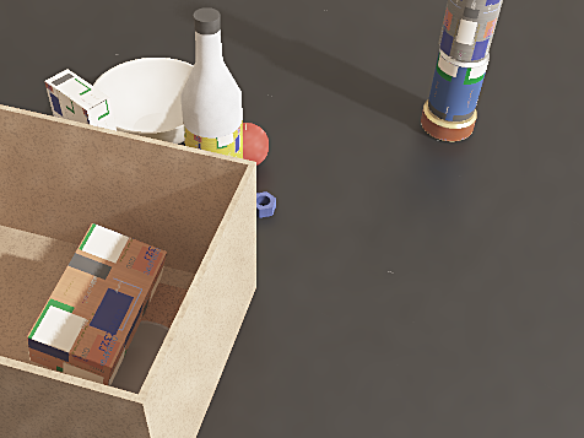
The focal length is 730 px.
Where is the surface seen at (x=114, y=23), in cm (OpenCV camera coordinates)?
(-32.4, -35.7, 134.7)

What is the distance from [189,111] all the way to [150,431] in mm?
413

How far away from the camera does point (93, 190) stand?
0.892m

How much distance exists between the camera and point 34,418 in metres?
0.678

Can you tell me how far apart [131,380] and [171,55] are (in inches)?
25.56

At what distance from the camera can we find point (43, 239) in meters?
0.988

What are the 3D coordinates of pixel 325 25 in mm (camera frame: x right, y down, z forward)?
(63, -363, 1371)

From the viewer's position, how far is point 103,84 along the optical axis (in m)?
1.127

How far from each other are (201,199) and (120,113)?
373 millimetres

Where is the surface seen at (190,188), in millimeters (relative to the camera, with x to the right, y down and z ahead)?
(-116, -35, 839)

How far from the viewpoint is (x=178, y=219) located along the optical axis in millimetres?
886

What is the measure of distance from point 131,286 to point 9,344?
18.1 centimetres

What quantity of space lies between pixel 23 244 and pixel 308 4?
738mm

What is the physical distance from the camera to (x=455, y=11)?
1010 millimetres

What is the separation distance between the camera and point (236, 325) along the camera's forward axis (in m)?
0.881

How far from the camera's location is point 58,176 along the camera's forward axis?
891mm

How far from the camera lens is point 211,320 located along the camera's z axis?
2.478 ft
